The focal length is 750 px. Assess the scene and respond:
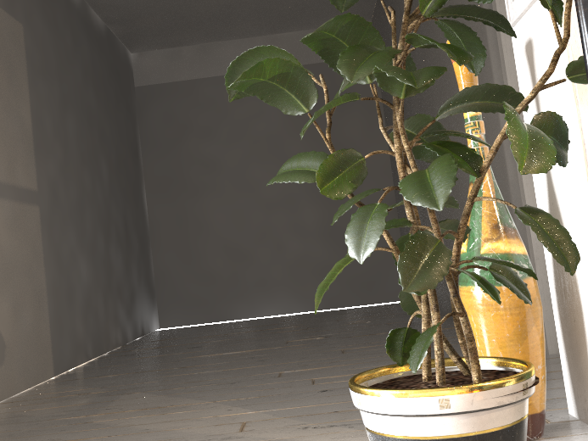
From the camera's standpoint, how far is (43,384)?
4378 mm

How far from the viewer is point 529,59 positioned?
221 cm

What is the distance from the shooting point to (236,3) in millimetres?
6969

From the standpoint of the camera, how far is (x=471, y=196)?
144cm

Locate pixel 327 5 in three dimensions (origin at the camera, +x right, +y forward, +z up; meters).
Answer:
(0.33, 7.35, 2.12)

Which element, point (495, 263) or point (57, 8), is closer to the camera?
point (495, 263)

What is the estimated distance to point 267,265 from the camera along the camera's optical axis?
26.0 feet

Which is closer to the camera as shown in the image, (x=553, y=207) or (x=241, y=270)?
(x=553, y=207)

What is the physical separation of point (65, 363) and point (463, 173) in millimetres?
2813

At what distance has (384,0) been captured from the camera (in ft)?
22.4

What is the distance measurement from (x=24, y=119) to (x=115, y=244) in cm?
207

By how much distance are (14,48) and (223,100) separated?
3.60 meters

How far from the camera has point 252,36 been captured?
8.03m

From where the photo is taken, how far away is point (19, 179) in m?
4.46

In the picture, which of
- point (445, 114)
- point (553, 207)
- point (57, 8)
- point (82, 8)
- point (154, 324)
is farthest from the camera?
point (154, 324)

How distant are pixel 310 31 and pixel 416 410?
23.4 ft

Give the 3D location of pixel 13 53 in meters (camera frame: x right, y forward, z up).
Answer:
(-1.74, 4.57, 1.03)

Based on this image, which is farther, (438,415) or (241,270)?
(241,270)

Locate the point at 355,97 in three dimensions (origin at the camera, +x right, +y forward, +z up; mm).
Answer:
(121, 1484, 245)

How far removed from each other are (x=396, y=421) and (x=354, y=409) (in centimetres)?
135

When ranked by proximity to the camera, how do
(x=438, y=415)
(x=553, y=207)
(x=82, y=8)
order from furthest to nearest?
1. (x=82, y=8)
2. (x=553, y=207)
3. (x=438, y=415)

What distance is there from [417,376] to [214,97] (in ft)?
22.0

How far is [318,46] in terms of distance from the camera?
153 cm
